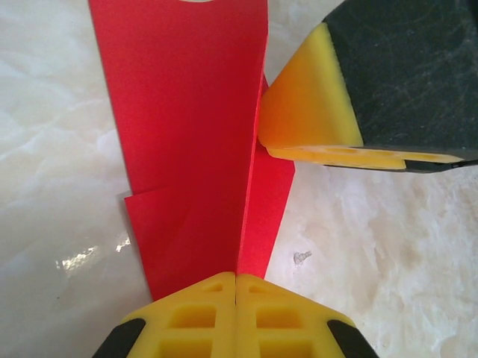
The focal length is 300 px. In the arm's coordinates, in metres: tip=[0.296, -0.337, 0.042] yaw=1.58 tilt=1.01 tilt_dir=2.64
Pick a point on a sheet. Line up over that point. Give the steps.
Sheet: pixel (187, 112)
Going straight down, the gripper lands at: (191, 289)
Offset right in the picture ≈ -0.009 m
Offset up in the picture ≈ 0.076 m
Picture right, in the arm's axes = (cos(yaw), sin(yaw)) = (cos(1.58), sin(1.58)) = (-0.009, 1.000)
Picture up, in the arm's axes = (-sin(yaw), cos(yaw)) = (-1.000, -0.009)
Move = offset right × picture right + offset up × picture up = -0.009 × (-0.009, 1.000) + 0.076 × (-1.000, -0.009) = (-0.076, -0.010) m
New position = tip + move = (0.296, -0.337) + (-0.076, -0.010) = (0.220, -0.347) m
Distance to move = √((-0.076)² + (-0.010)²) = 0.077 m
Lined up before moving (within 0.02 m)? 0.077 ≥ 0.02, so no
